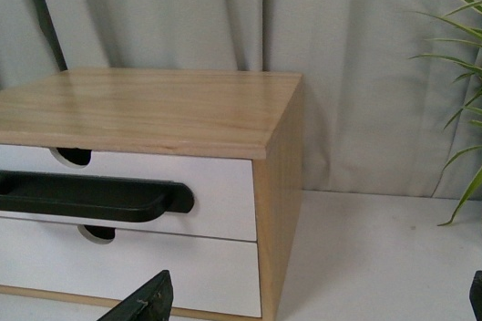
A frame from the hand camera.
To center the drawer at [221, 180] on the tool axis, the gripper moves 5.9 cm left and 6.5 cm down.
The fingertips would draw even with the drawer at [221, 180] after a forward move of 18.6 cm.
